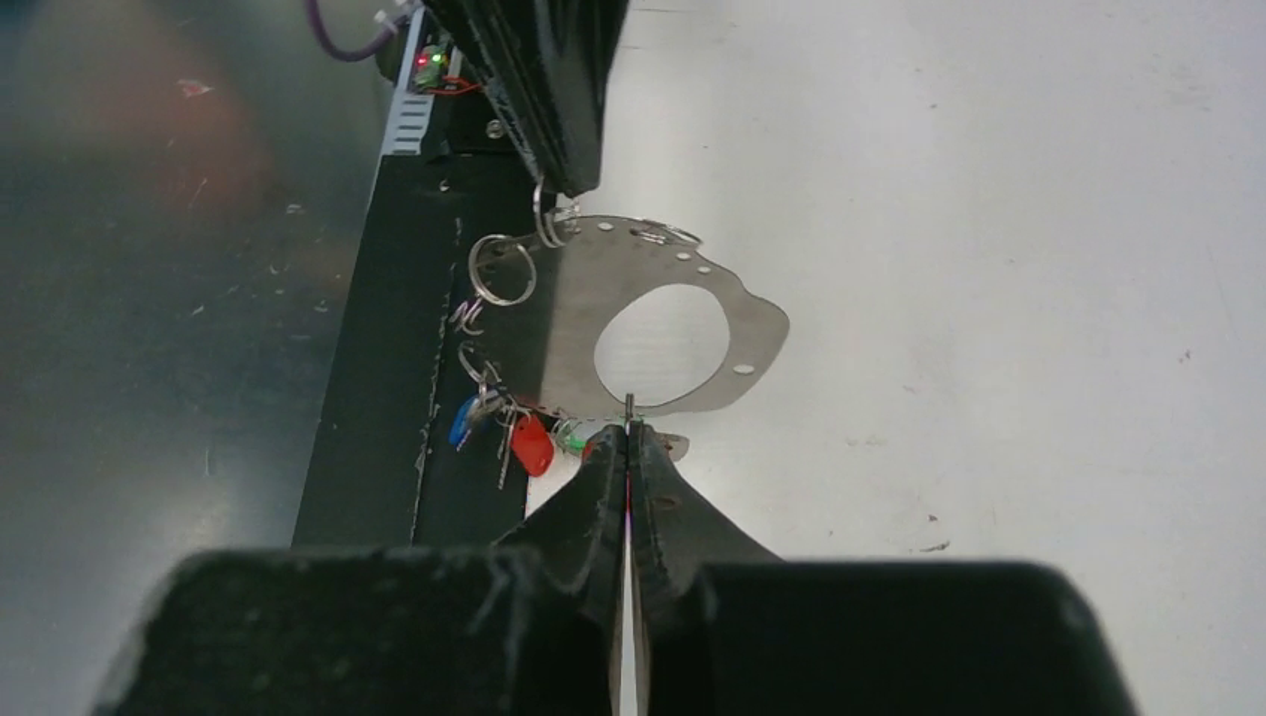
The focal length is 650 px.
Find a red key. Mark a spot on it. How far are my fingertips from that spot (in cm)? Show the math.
Where the fingertips would meet: at (628, 440), depth: about 14.9 cm
Red key: at (529, 443), depth: about 37.7 cm
Ahead = object depth - fingertip depth = 37.7 - 14.9 = 22.8 cm
Right of the fingertips: about -6.0 cm
Down from the fingertips: about 2.9 cm
Distance = sqrt(ahead^2 + right^2 + down^2) = sqrt(22.8^2 + (-6.0)^2 + 2.9^2) = 23.8 cm
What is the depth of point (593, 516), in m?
0.091
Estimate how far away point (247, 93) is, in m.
0.483
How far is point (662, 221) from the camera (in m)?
0.443
